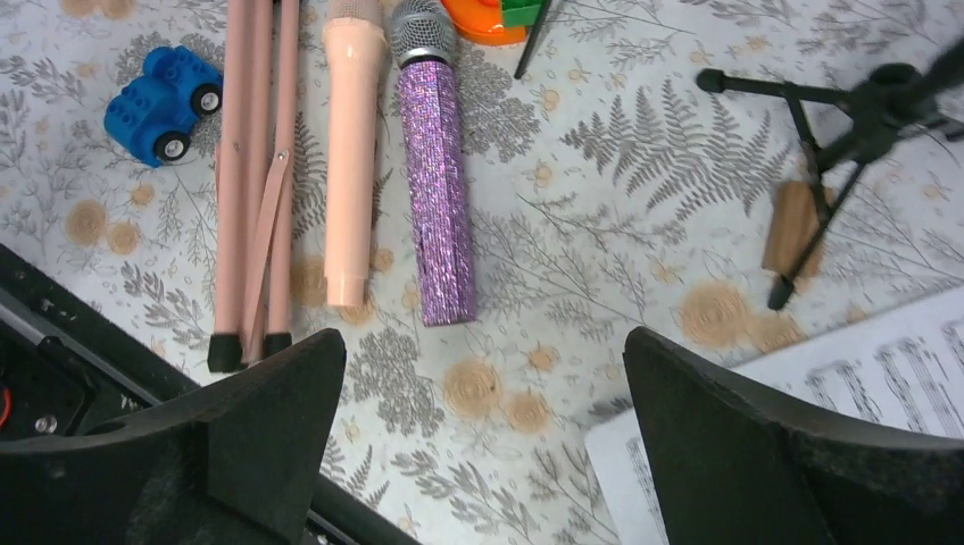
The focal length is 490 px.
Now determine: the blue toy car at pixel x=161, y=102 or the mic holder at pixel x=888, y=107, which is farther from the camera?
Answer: blue toy car
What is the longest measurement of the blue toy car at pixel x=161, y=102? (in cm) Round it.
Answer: 9
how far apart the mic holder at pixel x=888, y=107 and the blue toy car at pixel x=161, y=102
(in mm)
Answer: 475
